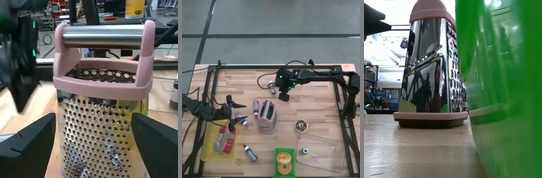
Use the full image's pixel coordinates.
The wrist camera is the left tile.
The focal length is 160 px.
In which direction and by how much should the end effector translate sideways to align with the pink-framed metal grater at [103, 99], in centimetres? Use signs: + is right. 1.5
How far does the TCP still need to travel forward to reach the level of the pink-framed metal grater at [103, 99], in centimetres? 6.1
